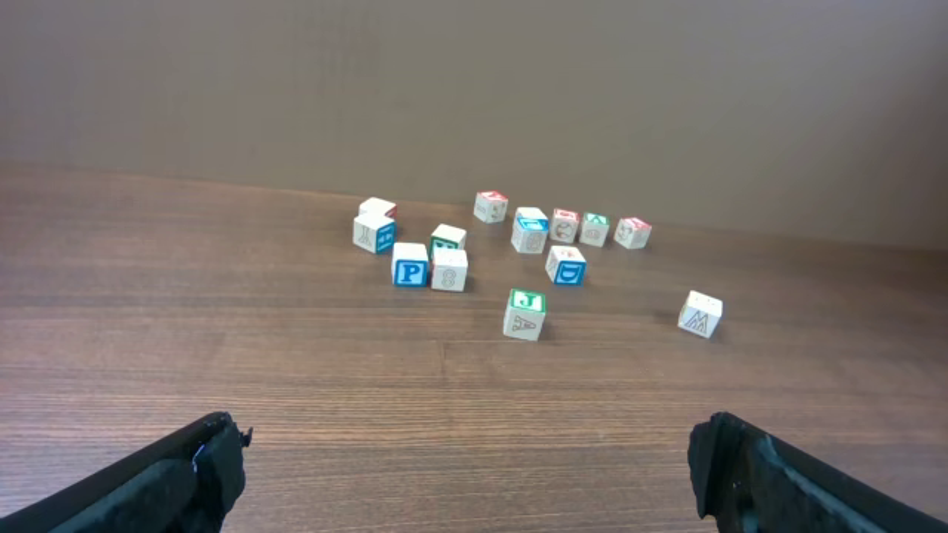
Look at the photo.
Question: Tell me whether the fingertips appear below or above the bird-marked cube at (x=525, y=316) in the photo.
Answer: Below

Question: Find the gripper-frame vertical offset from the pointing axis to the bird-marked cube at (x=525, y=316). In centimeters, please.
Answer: Down: 14 centimeters

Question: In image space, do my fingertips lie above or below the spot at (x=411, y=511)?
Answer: Above

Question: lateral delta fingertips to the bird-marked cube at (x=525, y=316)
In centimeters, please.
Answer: Right: 4 centimeters

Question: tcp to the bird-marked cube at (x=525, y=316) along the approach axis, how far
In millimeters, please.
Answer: 269 millimeters

